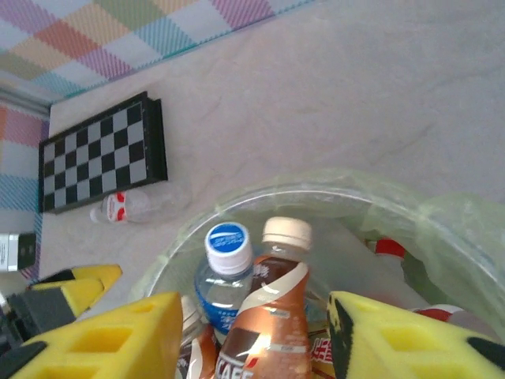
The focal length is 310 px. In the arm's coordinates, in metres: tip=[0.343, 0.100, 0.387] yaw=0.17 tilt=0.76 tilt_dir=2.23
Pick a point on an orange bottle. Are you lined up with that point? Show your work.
Orange bottle: pixel (267, 345)
Going straight down, the gripper lands at: (340, 272)
Gap right in the picture ≈ -0.030 m
Gap up in the picture ≈ -0.035 m
Picture right, in the arm's axes = (cos(yaw), sin(yaw)) = (cos(0.17), sin(0.17)) = (0.986, 0.169)
Picture up, in the arm's axes = (-sin(yaw), cos(yaw)) = (-0.169, 0.986)
Move = gap right × picture right + gap up × picture up = -0.030 × (0.986, 0.169) + (-0.035) × (-0.169, 0.986) = (-0.024, -0.040) m
New position = tip + move = (0.343, 0.100) + (-0.024, -0.040) = (0.319, 0.060) m
Length of the move = √((-0.024)² + (-0.040)²) = 0.047 m
Lined up (within 0.02 m)? 0.047 ≥ 0.02, so no
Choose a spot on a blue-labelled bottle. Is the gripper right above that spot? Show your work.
Blue-labelled bottle: pixel (223, 278)
Going straight down, the gripper lands at: (340, 272)
Gap right in the picture ≈ -0.072 m
Gap up in the picture ≈ -0.002 m
Picture right, in the arm's axes = (cos(yaw), sin(yaw)) = (cos(0.17), sin(0.17)) = (0.986, 0.169)
Picture up, in the arm's axes = (-sin(yaw), cos(yaw)) = (-0.169, 0.986)
Move = gap right × picture right + gap up × picture up = -0.072 × (0.986, 0.169) + (-0.002) × (-0.169, 0.986) = (-0.071, -0.014) m
New position = tip + move = (0.343, 0.100) + (-0.071, -0.014) = (0.272, 0.086) m
Length of the move = √((-0.071)² + (-0.014)²) = 0.072 m
Lined up (within 0.02 m)? 0.072 ≥ 0.02, so no
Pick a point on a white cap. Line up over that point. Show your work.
White cap: pixel (293, 232)
Going straight down, the gripper lands at: (340, 272)
Gap right in the picture ≈ -0.019 m
Gap up in the picture ≈ 0.029 m
Picture right, in the arm's axes = (cos(yaw), sin(yaw)) = (cos(0.17), sin(0.17)) = (0.986, 0.169)
Picture up, in the arm's axes = (-sin(yaw), cos(yaw)) = (-0.169, 0.986)
Move = gap right × picture right + gap up × picture up = -0.019 × (0.986, 0.169) + 0.029 × (-0.169, 0.986) = (-0.024, 0.025) m
New position = tip + move = (0.343, 0.100) + (-0.024, 0.025) = (0.319, 0.125) m
Length of the move = √((-0.024)² + 0.025²) = 0.035 m
Lined up before moving (within 0.02 m)? 0.035 ≥ 0.02, so no
